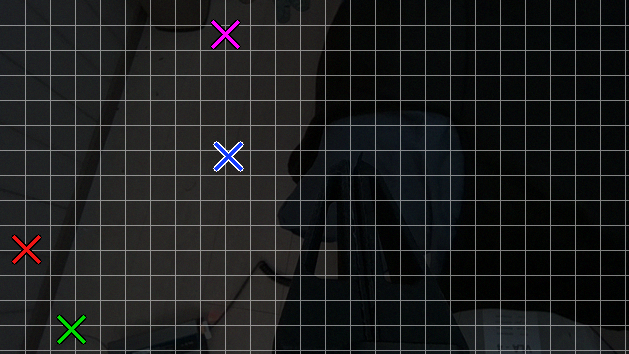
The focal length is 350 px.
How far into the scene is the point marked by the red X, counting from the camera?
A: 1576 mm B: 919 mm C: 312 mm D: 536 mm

B

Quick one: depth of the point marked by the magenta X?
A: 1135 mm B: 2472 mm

A

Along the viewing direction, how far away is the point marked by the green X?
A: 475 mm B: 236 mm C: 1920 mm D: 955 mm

D

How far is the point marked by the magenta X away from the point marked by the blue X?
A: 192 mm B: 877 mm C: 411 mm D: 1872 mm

C

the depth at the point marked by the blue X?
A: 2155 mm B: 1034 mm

B

